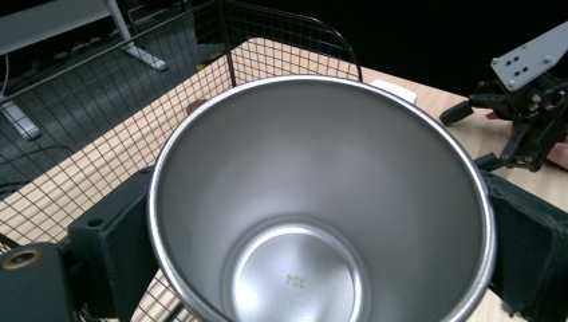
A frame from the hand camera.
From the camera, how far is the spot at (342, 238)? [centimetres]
11.7 cm

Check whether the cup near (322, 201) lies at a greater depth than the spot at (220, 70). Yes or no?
no

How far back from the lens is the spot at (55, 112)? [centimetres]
158.9 cm

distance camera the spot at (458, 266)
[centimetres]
7.6 cm

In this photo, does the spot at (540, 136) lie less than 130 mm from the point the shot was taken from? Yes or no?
no

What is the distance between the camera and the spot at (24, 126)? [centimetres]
144.3 cm

